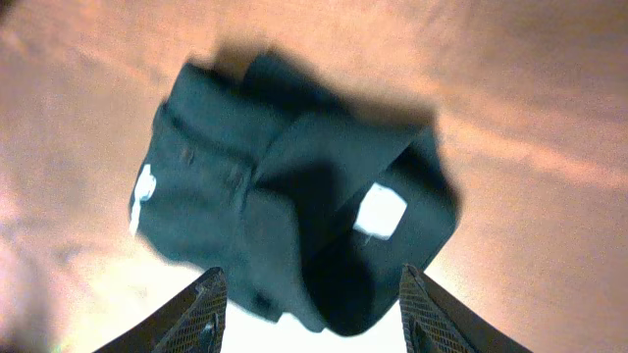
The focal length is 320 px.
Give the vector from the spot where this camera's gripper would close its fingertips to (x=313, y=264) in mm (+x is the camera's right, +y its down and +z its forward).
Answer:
(2, 25, 120)

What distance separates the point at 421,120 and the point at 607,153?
0.120 metres

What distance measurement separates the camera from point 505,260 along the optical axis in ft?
0.762

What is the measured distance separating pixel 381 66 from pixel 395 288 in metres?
0.161

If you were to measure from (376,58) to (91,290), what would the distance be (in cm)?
37.9

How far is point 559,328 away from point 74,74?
0.480 metres

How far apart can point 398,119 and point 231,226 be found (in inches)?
5.89

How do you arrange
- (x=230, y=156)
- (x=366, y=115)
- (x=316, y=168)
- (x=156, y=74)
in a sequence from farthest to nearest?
(x=156, y=74) > (x=366, y=115) > (x=230, y=156) > (x=316, y=168)

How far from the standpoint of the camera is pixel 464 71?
0.225 meters

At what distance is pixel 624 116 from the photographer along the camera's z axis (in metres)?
0.203

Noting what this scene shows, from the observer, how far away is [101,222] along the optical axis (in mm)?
333

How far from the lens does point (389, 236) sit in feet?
0.710

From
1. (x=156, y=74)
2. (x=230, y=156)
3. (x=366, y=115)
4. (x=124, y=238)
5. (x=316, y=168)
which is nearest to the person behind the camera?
(x=316, y=168)

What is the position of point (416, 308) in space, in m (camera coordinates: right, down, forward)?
(0.027, 0.035, 0.082)

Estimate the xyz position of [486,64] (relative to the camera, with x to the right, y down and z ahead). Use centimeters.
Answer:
(12.2, -7.7, 22.0)

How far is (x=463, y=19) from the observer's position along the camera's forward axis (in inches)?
8.68

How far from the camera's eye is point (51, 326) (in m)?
0.373

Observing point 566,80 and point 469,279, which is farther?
point 469,279

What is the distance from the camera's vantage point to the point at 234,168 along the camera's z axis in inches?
8.75

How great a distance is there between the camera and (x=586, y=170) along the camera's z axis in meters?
0.212

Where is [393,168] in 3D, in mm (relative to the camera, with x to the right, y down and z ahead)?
(54, -5, 208)

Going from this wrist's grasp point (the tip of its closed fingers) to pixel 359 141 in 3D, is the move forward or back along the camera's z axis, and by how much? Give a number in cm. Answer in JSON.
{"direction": "forward", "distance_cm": 10.0}

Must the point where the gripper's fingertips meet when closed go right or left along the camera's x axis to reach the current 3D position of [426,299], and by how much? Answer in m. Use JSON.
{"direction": "right", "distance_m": 0.028}

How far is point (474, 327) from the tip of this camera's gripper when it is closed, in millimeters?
47

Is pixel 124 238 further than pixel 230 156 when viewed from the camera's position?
Yes

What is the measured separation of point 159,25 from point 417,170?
0.258 meters
